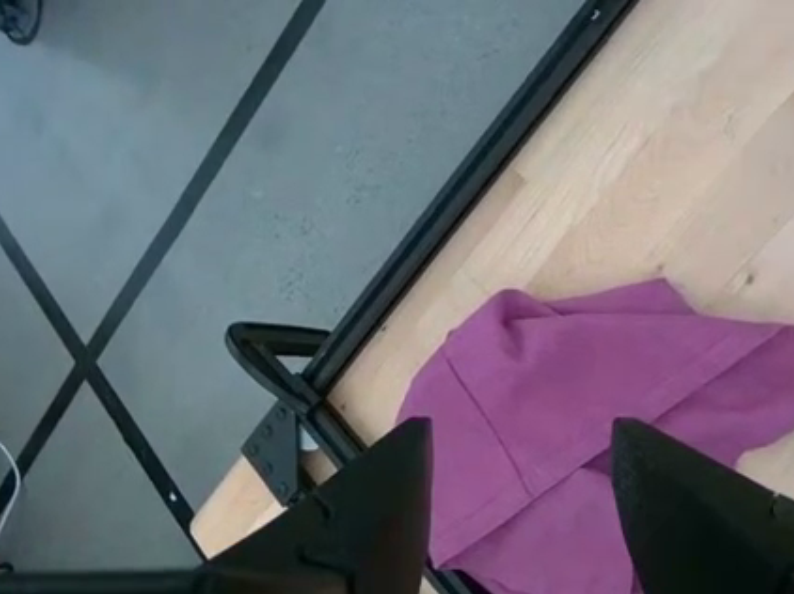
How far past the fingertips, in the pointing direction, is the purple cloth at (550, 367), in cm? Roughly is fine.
It's 24 cm.

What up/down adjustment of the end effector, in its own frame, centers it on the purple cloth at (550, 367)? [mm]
Move 81 mm down.

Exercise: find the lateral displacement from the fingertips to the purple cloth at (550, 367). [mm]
Looks like 37 mm right.

